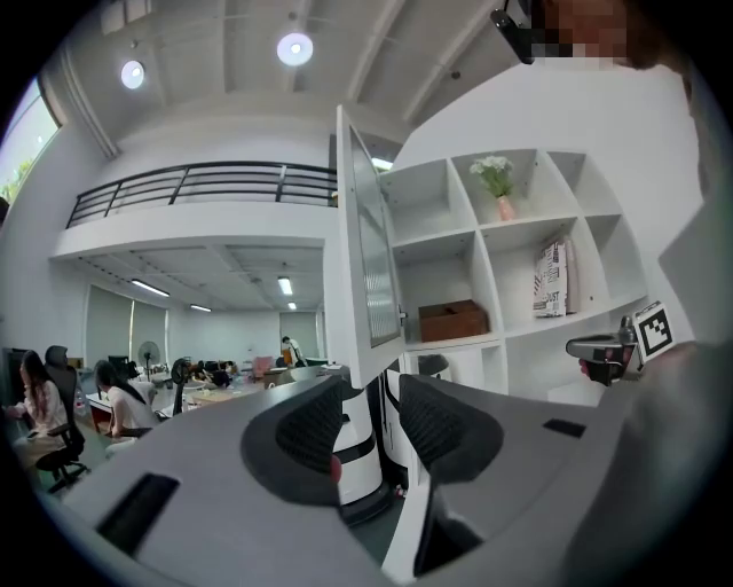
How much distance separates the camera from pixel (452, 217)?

roughly 0.69 meters

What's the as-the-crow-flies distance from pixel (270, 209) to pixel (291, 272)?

roughly 1.60 meters

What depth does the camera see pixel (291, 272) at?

roughly 3.13 meters

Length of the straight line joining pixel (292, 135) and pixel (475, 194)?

roughly 3.30 meters

